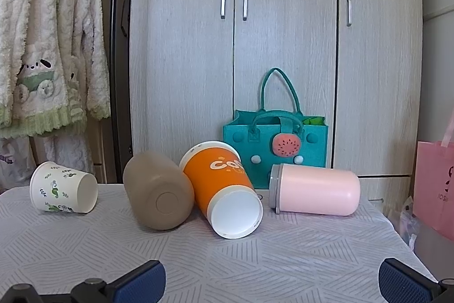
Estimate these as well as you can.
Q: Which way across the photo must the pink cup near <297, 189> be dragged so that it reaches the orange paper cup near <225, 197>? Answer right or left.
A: Left.
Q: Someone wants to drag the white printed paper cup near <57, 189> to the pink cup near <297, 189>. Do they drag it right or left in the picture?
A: Right.
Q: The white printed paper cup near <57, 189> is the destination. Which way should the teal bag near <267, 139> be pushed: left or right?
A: Left.
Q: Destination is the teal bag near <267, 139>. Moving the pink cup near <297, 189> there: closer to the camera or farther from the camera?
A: Farther.
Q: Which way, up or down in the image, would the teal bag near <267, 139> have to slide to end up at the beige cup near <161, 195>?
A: Down.
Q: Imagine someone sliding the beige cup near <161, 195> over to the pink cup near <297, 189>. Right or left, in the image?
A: Right.
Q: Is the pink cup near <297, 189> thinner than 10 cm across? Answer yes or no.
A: Yes.
